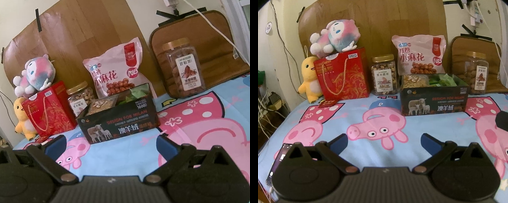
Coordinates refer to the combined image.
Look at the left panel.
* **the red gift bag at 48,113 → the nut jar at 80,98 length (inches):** 6
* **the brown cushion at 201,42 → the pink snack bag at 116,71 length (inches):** 14
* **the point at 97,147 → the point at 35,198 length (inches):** 13
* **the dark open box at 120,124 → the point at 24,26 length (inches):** 27
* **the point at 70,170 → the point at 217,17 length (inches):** 28
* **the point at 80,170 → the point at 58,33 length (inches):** 21
